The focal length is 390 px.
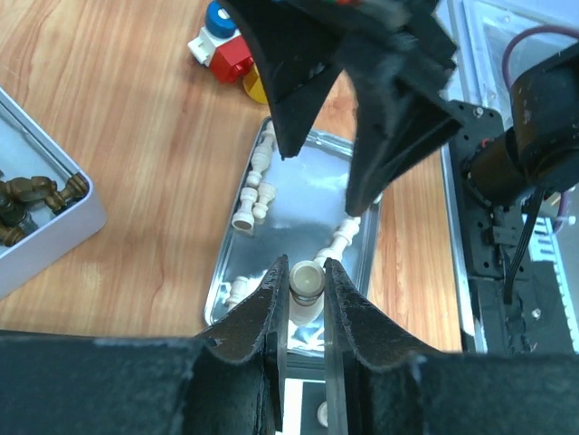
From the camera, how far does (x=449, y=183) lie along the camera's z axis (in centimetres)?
39.0

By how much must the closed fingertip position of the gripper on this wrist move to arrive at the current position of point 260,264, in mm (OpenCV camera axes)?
(-30, 18, 158)

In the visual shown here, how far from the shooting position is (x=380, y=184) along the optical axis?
8.39 inches

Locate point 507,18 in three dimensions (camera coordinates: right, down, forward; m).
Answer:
(0.305, -0.279, 0.529)

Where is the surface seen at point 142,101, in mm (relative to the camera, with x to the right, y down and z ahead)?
(-124, -97, 337)

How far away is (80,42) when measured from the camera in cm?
34.4

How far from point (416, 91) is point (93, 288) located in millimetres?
241

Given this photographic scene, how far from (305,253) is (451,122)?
16.1cm

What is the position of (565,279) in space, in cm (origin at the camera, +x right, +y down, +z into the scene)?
(28.0, 6.3, 37.6)

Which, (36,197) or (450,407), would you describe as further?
(36,197)

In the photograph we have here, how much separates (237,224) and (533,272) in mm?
288

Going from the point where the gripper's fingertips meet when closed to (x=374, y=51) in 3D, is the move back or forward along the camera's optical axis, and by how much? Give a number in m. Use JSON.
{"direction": "back", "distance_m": 0.022}

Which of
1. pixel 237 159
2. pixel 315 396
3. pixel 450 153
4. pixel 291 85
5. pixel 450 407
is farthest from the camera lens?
pixel 450 153

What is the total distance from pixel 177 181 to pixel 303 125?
12.3cm

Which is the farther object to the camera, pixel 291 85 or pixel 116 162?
pixel 116 162

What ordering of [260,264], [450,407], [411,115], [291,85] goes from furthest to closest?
[260,264], [291,85], [411,115], [450,407]

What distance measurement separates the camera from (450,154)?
40.6 centimetres

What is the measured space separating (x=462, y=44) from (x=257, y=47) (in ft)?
1.291

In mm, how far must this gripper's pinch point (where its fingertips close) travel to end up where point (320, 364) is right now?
147

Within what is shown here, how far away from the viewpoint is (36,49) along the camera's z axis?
0.332m

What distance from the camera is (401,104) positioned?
0.490ft

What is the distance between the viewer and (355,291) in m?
0.109

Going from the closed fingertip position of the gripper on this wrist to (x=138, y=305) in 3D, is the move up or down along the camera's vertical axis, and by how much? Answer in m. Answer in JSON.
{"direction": "down", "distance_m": 0.042}

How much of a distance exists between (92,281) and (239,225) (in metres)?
0.108

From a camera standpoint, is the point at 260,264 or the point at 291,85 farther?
the point at 260,264

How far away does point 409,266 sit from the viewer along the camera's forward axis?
0.340m

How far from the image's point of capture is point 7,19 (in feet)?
1.099
